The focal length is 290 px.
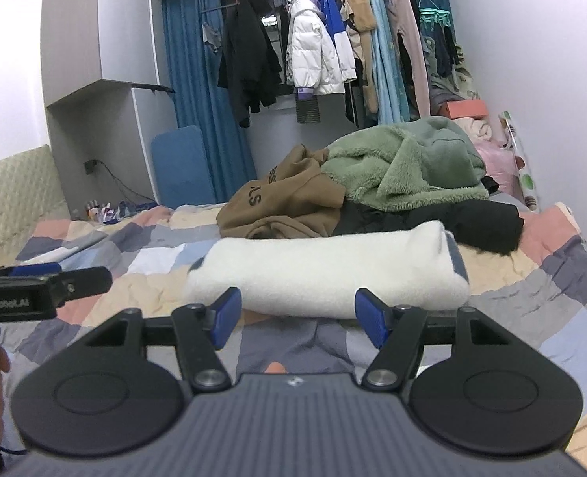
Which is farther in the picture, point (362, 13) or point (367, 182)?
point (362, 13)

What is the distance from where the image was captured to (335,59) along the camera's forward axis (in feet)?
4.313

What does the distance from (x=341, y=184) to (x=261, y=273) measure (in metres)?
0.373

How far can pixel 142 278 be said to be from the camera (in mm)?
653

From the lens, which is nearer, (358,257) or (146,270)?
(358,257)

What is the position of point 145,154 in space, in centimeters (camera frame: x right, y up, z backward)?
(-95.2, 52.7, -166.2)

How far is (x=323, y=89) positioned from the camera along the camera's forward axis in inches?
57.15

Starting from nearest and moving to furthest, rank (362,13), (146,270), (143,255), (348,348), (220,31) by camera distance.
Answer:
(348,348) < (146,270) < (143,255) < (362,13) < (220,31)

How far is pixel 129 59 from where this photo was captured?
1380mm

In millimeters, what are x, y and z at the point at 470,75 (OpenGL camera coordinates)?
(1384, 1256, -1709)

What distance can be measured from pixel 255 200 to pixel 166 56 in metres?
2.106

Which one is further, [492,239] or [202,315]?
[492,239]

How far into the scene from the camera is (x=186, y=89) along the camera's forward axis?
2167 millimetres

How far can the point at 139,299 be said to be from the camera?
0.572 m

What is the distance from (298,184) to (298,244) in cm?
27.7

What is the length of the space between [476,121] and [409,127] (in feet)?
4.277

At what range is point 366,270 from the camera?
379 mm

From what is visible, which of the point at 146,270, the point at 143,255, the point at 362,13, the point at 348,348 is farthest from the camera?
the point at 362,13

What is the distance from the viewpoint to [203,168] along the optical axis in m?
1.725

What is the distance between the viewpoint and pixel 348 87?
1.561m

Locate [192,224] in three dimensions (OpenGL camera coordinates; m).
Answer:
(-0.370, 0.048, -1.030)

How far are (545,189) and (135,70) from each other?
2.679m

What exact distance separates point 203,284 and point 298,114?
7.079 feet
